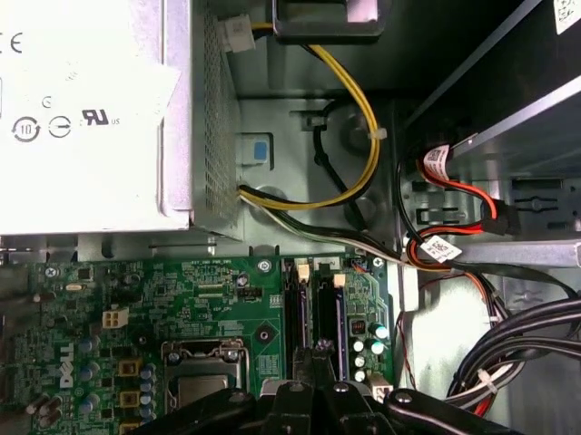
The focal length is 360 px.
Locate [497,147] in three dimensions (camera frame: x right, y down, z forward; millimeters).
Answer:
(95, -34, 162)

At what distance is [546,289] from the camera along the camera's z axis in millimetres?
182

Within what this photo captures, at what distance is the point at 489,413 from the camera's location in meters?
0.245

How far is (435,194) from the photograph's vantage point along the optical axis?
0.242 meters

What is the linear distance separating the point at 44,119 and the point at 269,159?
0.542 ft

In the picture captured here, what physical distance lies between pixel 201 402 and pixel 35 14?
0.109 metres

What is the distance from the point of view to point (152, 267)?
0.226 meters

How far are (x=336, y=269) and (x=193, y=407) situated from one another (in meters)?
0.148

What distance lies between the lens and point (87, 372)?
0.713 ft

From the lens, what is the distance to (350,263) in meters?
0.229

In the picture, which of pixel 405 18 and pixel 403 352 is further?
pixel 403 352

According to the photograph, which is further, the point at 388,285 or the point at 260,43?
the point at 388,285

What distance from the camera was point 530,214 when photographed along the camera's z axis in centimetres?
24.4

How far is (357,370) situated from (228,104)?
0.168 m

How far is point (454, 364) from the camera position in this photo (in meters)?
0.243

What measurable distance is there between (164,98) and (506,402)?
0.936ft

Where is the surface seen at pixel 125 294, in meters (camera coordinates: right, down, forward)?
(-0.102, 0.045, 0.223)

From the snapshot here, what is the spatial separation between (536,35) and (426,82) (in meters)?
0.108

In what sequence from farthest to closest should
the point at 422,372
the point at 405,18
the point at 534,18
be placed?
the point at 422,372 > the point at 405,18 > the point at 534,18

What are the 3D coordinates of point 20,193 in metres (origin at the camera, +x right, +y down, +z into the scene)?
(-0.066, -0.007, 0.087)

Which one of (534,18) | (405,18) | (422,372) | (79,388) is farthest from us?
(422,372)

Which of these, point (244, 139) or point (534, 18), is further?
point (244, 139)

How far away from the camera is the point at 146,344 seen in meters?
0.221
